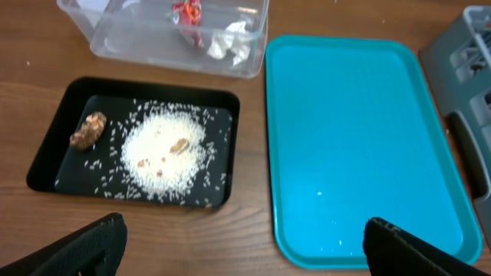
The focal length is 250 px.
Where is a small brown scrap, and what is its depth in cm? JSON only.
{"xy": [86, 136], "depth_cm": 36.3}
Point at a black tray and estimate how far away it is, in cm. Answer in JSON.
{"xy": [58, 175], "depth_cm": 36.1}
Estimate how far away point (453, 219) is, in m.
0.379
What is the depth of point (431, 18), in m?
0.571
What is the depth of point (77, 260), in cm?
6.8
